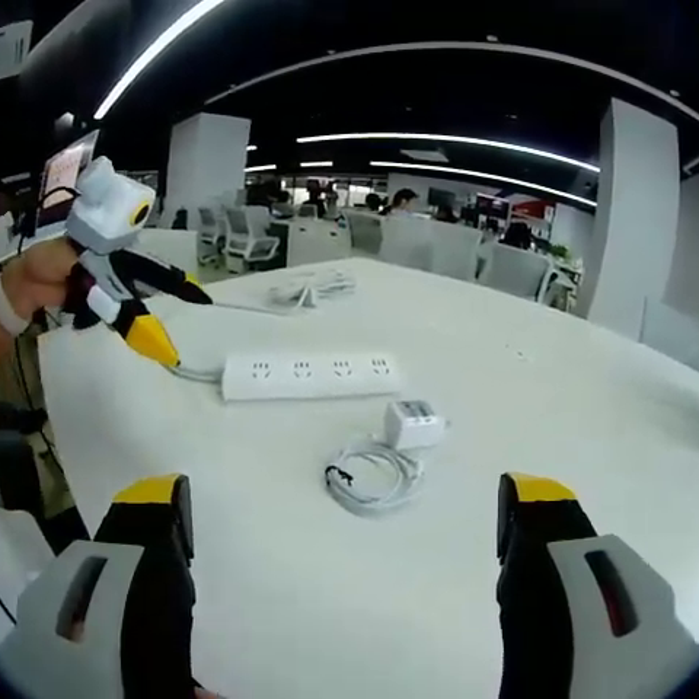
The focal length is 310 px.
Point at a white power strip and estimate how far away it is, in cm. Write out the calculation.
Pixel: (334, 374)
Edge pixels: (221, 377), (397, 373)
Size in the image = √((397 - 221)² + (377 - 373)²) = 176 px
Physical size ≈ 19.7 cm
Depth = focal length × physical size / size in the image = 310 × 19.7 / 176 = 34.7 cm
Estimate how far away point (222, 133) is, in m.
3.645
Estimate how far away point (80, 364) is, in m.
0.327
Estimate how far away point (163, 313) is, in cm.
52.5
